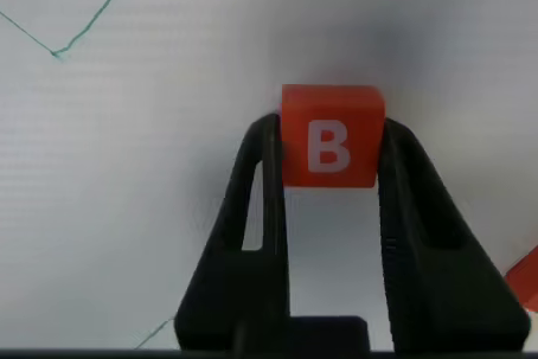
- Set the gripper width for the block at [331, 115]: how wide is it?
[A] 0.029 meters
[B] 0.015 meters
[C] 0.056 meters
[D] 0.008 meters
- [A]
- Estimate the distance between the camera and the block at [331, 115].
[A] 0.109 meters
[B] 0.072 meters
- [A]
